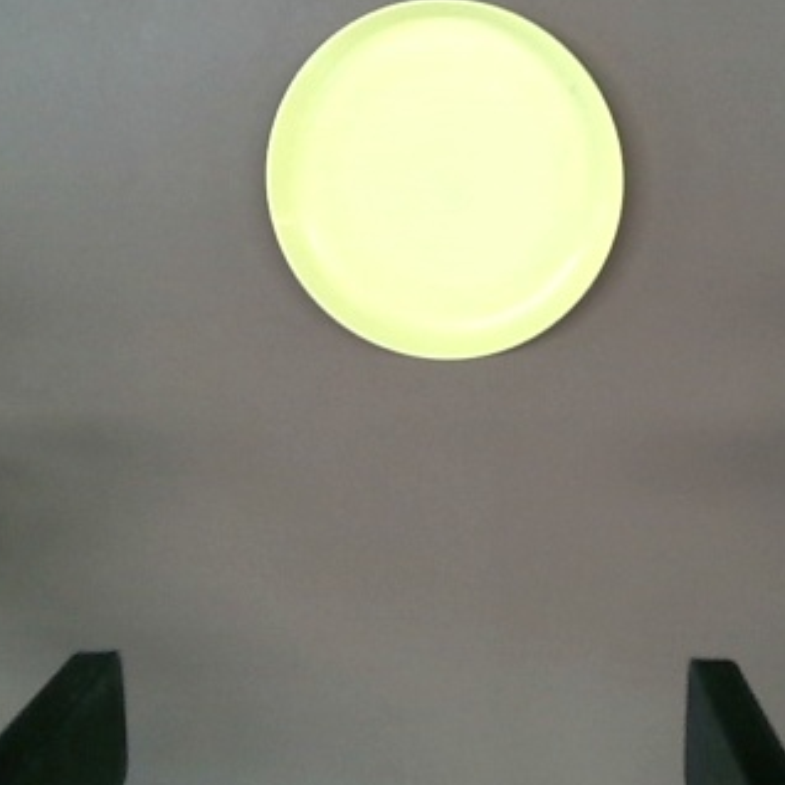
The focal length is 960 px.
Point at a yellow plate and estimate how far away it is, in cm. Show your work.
Location: (443, 161)
Edges: (267, 177), (620, 177)
Span in pixels = 620 − 267 = 353 px
Physical span ≈ 18.4 cm
Depth = focal length × physical span ÷ span in pixels = 960 × 18.4 ÷ 353 = 50.0 cm
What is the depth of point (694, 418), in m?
0.53
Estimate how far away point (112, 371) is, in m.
0.56
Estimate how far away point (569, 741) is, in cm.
58.7
